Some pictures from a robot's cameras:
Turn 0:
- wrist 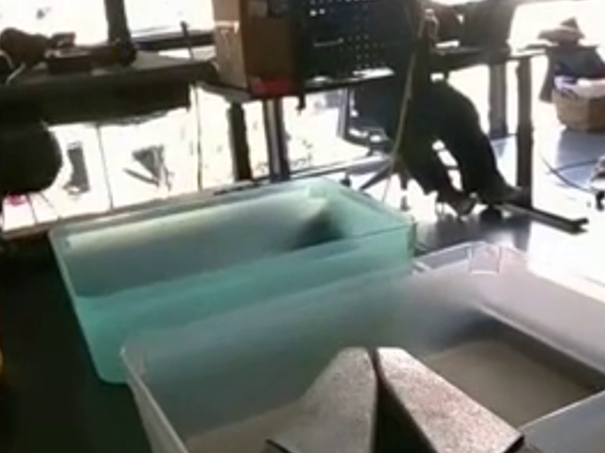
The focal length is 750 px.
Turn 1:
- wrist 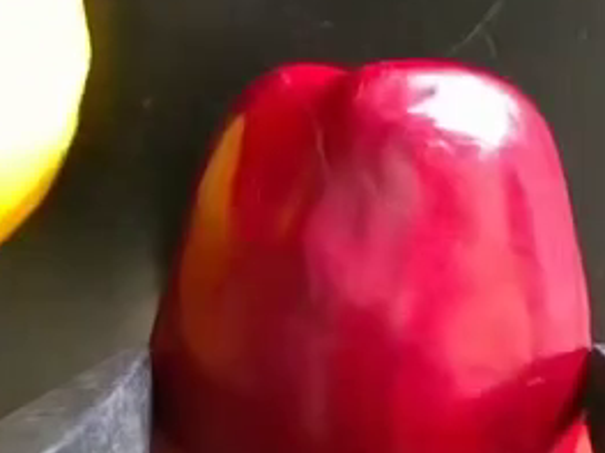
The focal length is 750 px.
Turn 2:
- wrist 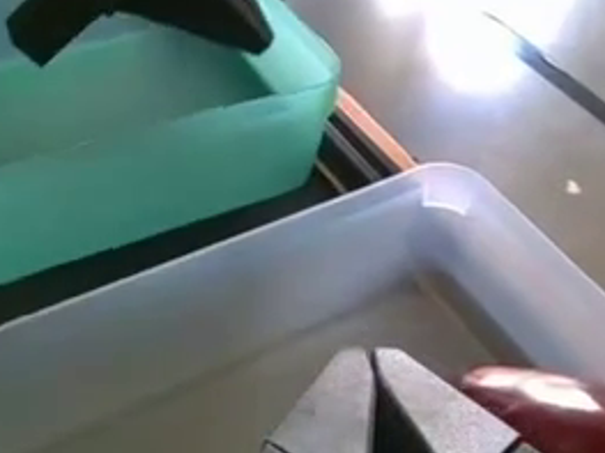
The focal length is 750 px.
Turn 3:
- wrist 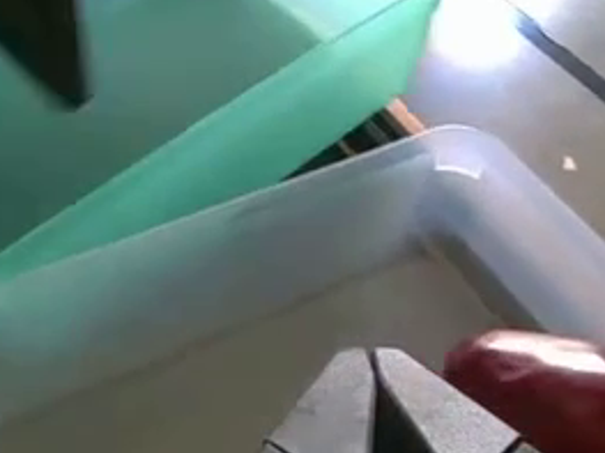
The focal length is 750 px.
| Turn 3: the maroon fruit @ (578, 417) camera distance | 21.4 cm. |
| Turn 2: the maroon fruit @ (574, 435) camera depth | 21.7 cm. |
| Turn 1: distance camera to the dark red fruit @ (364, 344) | 9.8 cm. |
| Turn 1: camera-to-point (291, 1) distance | 14.9 cm. |
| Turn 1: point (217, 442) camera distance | 10.6 cm. |
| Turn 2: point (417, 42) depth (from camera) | 216.1 cm. |
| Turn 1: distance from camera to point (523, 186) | 10.4 cm. |
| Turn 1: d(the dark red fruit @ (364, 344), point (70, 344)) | 8.3 cm. |
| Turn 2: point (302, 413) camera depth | 8.1 cm. |
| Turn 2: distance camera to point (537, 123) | 189.9 cm. |
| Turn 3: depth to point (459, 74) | 195.0 cm. |
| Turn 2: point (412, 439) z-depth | 7.8 cm. |
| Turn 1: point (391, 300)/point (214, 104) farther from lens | Point (214, 104). |
